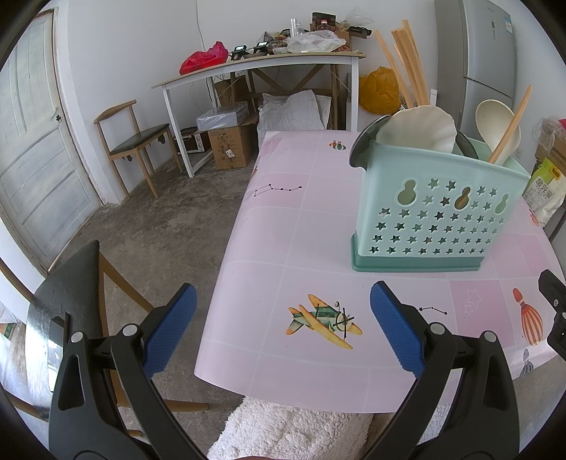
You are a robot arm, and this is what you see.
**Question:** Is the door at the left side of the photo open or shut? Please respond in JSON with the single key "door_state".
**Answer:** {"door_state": "shut"}

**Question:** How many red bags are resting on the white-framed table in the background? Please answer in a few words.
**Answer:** One red bag

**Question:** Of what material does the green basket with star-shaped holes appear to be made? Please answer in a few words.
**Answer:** Green plastic

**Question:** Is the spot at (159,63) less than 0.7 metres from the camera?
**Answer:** No

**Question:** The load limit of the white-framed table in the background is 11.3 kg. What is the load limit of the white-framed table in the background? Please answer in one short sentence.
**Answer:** The load limit of the white-framed table is 11.3 kg.

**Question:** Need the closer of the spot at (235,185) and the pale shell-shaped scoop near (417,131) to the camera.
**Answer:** The pale shell-shaped scoop near (417,131)

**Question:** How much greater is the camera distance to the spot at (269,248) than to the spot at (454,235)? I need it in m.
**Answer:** 0.09 metres

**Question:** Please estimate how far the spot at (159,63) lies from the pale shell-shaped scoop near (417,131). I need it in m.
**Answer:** 2.18 metres

